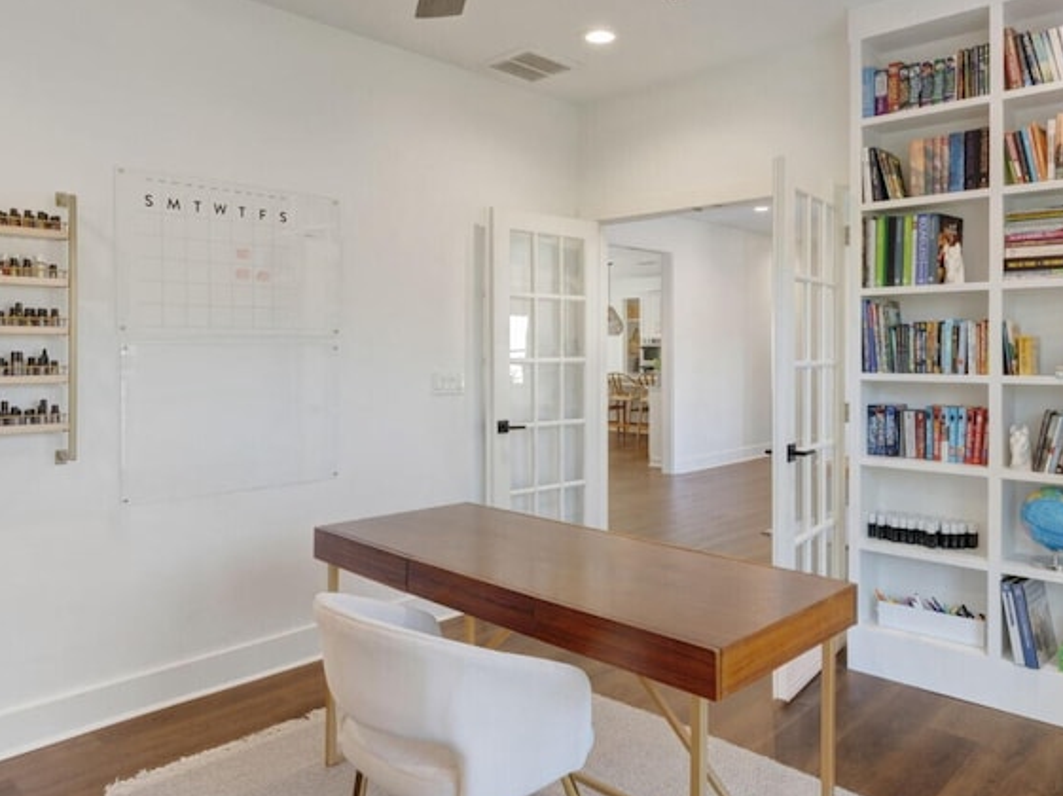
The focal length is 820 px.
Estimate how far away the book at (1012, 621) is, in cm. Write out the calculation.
Opposite edges: (1008, 577), (1015, 664)
True span ≈ 31.9 cm
Apparent span = √((1015 - 1008)² + (664 - 577)²) = 87 px
Depth = focal length × true span / apparent span = 820 × 31.9 / 87 = 300.7 cm
